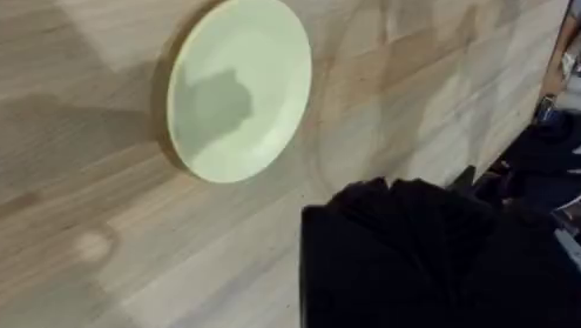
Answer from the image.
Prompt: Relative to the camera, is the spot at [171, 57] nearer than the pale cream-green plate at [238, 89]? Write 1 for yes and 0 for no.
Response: 1

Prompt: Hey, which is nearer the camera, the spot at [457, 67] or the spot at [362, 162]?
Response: the spot at [362, 162]

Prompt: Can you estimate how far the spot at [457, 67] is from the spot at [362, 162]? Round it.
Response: 8 inches

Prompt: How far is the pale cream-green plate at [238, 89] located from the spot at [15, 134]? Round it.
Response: 5 inches

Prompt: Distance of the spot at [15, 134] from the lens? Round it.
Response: 7 inches

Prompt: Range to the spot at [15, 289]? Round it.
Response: 8 inches

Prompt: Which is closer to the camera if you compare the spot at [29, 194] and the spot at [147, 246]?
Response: the spot at [29, 194]

